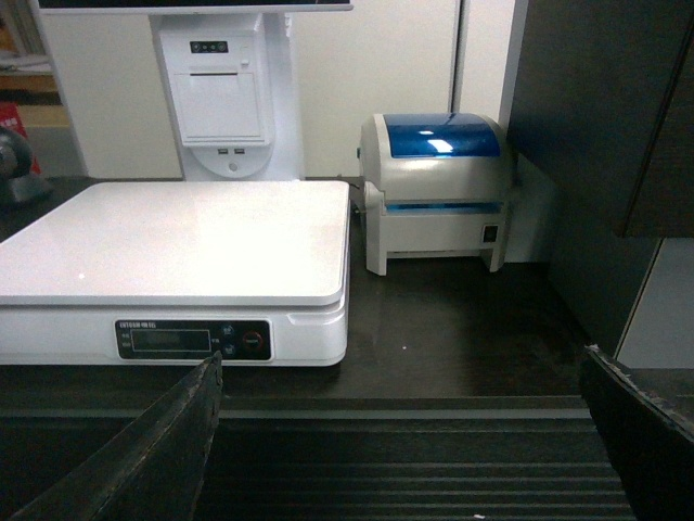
i need the depth for the spot at pixel (388, 359)
A rough figure will do.
0.43 m.
Give the depth of the spot at pixel (453, 179) relative to the camera. A rough figure will do.
0.49 m.
What distance is there between the spot at pixel (676, 292) and the spot at pixel (658, 208)? A rough figure will do.
0.11 m.
How far off is the spot at pixel (658, 208) from whoever took this picture? A rough figure will do.
0.27 m.
Give an estimate of the distance between the spot at pixel (420, 300) and the spot at pixel (453, 179). A rough figure will do.
0.14 m.
Could you figure out which of the spot at pixel (567, 81) and the spot at pixel (373, 284) is farther away?
The spot at pixel (373, 284).
Is the spot at pixel (676, 292) more in the foreground than the spot at pixel (420, 300)? Reply YES or NO.
YES.
